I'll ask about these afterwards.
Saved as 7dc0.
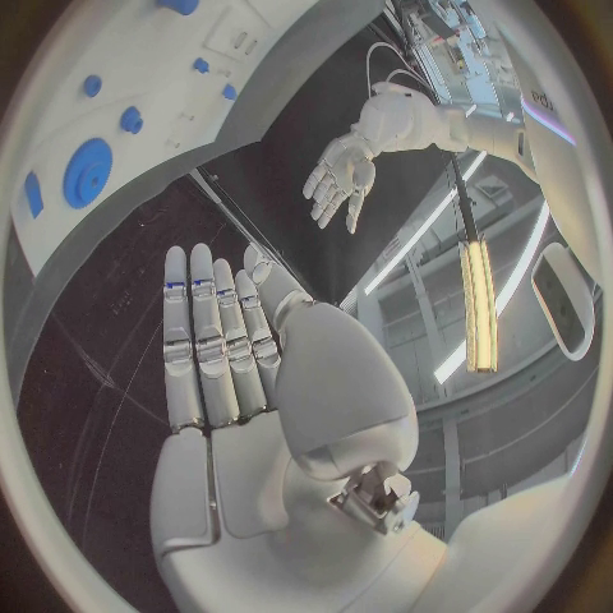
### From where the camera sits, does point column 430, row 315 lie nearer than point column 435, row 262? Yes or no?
Yes.

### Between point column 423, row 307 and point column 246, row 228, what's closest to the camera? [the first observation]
point column 246, row 228

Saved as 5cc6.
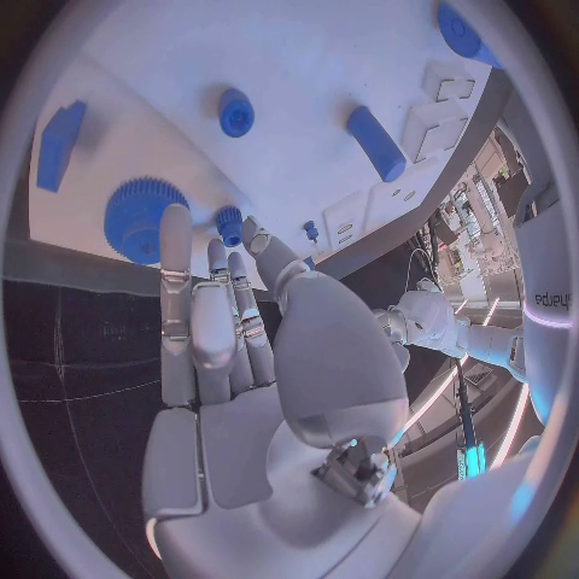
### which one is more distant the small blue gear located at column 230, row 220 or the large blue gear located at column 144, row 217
small blue gear

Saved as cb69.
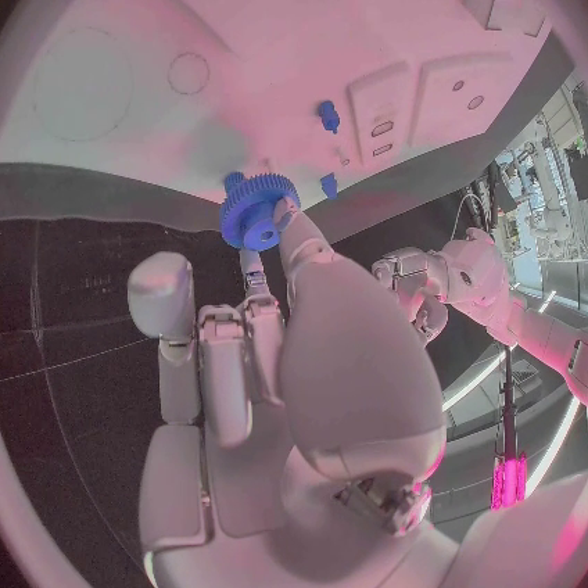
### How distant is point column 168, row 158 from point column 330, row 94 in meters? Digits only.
0.13

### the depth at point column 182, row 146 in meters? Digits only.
0.11

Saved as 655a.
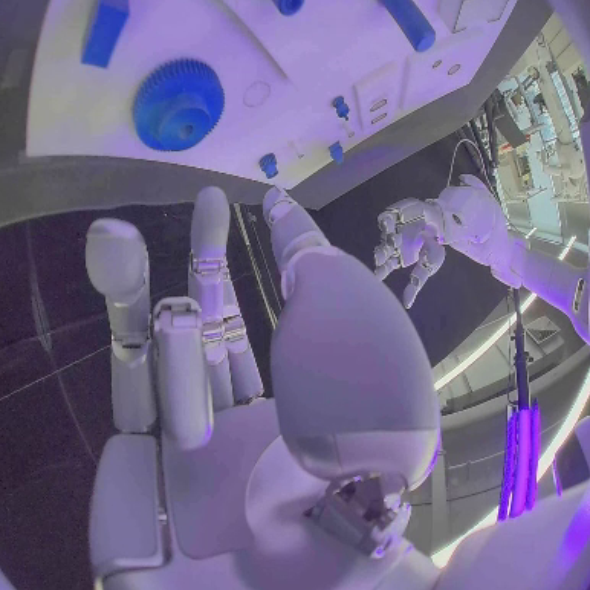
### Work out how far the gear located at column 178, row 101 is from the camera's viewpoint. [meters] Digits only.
0.08

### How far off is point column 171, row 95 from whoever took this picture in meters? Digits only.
0.08

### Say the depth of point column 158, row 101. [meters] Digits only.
0.08

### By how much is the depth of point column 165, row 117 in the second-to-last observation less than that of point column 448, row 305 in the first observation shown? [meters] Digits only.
2.09

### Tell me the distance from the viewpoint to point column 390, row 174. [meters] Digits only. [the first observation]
1.01

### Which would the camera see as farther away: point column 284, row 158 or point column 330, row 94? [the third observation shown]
point column 284, row 158

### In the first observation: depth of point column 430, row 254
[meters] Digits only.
2.43

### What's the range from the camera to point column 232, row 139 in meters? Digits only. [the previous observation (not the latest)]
0.13

